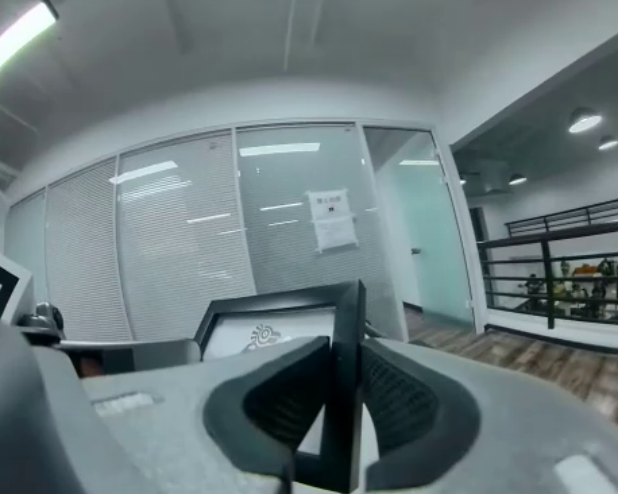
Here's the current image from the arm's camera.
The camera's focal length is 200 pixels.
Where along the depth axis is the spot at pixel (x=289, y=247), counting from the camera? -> 1.65 m
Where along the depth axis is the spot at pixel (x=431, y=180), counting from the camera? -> 2.12 m
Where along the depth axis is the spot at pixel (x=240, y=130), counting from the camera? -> 1.69 m
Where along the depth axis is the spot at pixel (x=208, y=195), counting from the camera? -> 1.62 m
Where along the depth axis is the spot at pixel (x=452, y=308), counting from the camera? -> 2.22 m
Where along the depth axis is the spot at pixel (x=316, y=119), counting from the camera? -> 1.76 m
